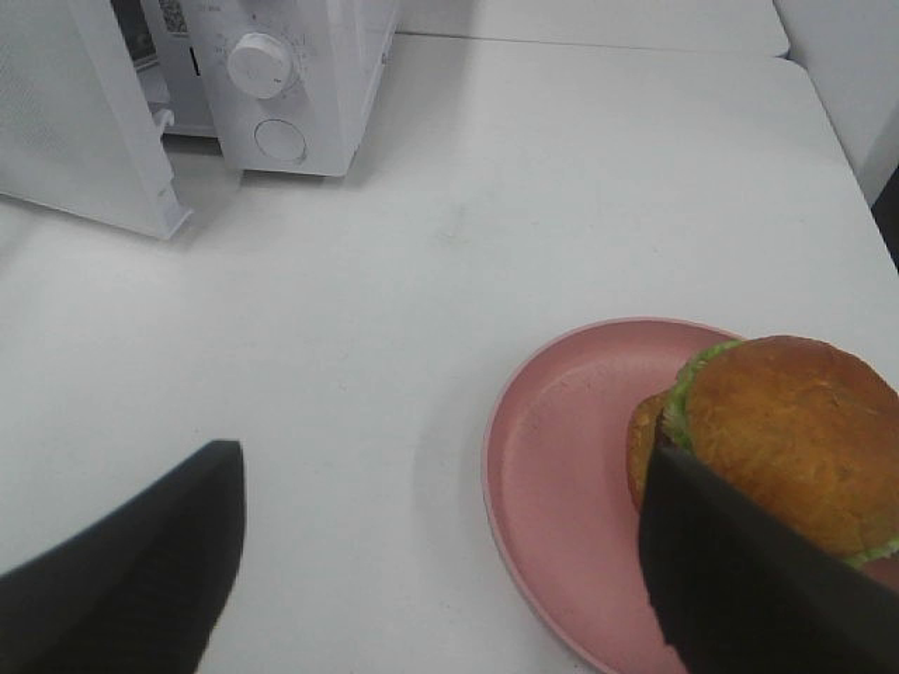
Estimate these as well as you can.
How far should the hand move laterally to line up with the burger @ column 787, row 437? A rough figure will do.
135 millimeters right
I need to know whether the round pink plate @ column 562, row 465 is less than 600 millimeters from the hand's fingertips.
yes
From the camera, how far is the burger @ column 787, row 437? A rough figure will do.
~278 millimeters
